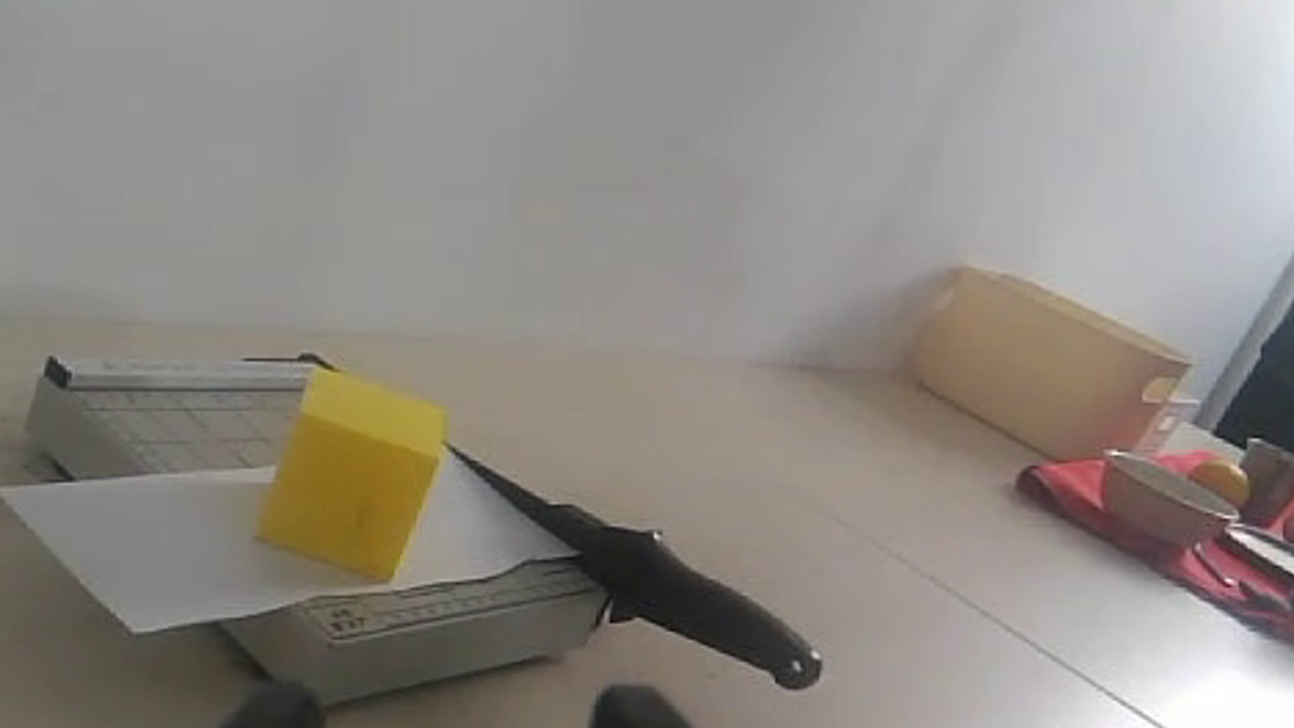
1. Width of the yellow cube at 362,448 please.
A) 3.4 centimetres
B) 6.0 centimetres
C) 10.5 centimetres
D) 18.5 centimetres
B) 6.0 centimetres
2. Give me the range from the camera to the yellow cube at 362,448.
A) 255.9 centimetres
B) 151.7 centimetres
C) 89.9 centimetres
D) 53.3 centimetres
D) 53.3 centimetres
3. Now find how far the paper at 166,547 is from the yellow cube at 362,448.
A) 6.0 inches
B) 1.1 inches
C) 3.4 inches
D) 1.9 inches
C) 3.4 inches
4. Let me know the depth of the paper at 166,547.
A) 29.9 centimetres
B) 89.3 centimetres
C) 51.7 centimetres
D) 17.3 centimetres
C) 51.7 centimetres
